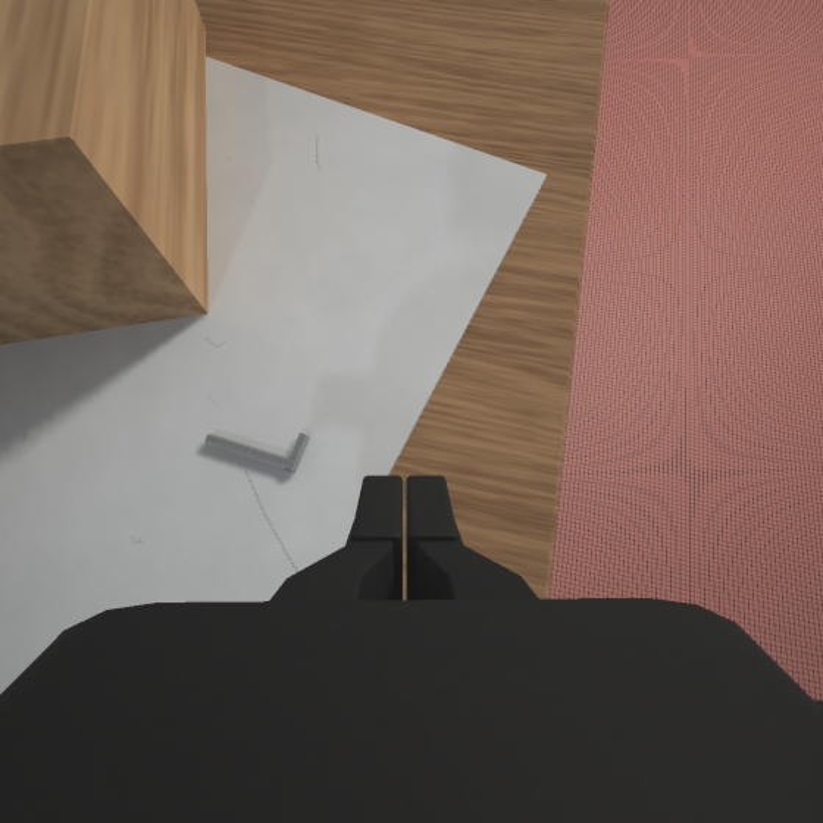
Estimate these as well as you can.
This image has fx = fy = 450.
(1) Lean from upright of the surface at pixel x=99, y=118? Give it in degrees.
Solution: 0
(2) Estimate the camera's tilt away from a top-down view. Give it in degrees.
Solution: 21
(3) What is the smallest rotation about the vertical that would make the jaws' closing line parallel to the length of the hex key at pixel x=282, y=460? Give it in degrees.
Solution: 18
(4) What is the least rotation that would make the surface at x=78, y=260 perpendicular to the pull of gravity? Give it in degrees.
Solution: 90
